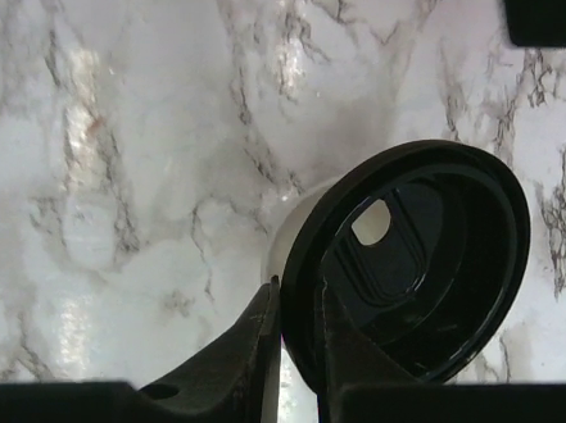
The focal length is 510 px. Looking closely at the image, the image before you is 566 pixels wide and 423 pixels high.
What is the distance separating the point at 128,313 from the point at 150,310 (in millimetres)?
12

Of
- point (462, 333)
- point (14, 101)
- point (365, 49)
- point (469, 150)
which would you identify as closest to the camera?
point (469, 150)

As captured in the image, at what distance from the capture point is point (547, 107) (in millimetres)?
312

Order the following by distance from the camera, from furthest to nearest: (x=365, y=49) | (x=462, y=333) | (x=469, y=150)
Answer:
(x=365, y=49)
(x=462, y=333)
(x=469, y=150)

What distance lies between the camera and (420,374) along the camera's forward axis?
0.162 m

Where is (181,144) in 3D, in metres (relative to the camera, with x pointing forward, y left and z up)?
(0.287, 0.056, 0.037)

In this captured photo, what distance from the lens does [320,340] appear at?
100 mm

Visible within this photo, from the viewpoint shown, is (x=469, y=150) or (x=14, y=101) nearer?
(x=469, y=150)

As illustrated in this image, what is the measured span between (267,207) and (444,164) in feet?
0.518

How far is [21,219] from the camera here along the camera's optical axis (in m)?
0.277

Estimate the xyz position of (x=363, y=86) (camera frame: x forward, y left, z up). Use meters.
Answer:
(0.299, -0.048, 0.074)

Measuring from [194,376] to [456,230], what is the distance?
0.379 feet

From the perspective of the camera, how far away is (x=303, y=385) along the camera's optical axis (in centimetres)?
29.0

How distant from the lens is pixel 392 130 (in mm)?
300

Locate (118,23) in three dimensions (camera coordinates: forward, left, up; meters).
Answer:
(0.285, 0.089, 0.102)

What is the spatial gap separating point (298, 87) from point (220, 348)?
22.2 cm

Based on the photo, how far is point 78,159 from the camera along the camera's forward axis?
0.920ft

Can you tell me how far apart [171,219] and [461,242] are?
16.8 cm

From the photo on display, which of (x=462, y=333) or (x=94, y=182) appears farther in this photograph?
(x=94, y=182)

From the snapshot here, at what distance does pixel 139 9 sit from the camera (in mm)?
286

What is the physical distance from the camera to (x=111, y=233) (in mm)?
281

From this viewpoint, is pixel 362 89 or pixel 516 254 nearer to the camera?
pixel 516 254

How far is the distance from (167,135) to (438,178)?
0.579 ft
